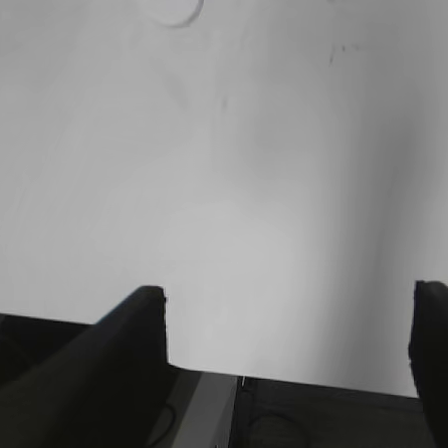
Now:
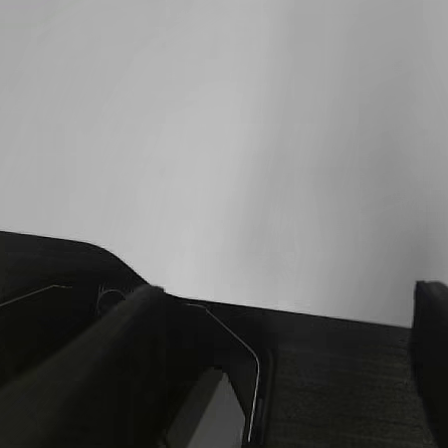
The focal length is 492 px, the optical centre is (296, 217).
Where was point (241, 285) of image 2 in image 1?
[237, 359]
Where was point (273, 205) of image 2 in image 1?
[263, 295]
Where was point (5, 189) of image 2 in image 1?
[33, 281]
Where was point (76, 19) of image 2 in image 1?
[83, 132]
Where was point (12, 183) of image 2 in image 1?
[39, 276]
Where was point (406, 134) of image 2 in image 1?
[378, 237]
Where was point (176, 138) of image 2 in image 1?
[178, 239]
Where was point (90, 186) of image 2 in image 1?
[107, 279]
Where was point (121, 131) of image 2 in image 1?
[130, 232]
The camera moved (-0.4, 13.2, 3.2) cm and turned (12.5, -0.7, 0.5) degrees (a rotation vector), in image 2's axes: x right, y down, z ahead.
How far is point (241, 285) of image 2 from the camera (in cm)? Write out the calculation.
Same point in image 1: (237, 359)
Lens distortion: small
Without the rotation = (237, 359) rotated by (-12.5, 0.7, -0.5) degrees = (240, 485)
Parallax in y = 485 - 285 = 200 px
Pixels from centre = 485 - 217 = 268 px
Depth = (focal length * move down - pixels from centre * move ahead) / parallax = (492 * 13.2 - 268 * 3.2) / 200 = (6494.4 - 857.6) / 200 = 5636.8 / 200 = 28.2 cm
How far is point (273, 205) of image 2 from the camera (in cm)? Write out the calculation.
Same point in image 1: (263, 295)
Lens distortion: small
Without the rotation = (263, 295) rotated by (-12.5, 0.7, -0.5) degrees = (268, 411)
Parallax in y = 411 - 205 = 206 px
Pixels from centre = 411 - 217 = 194 px
Depth = (focal length * move down - pixels from centre * move ahead) / parallax = (492 * 13.2 - 194 * 3.2) / 206 = (6494.4 - 620.8) / 206 = 5873.6 / 206 = 28.5 cm
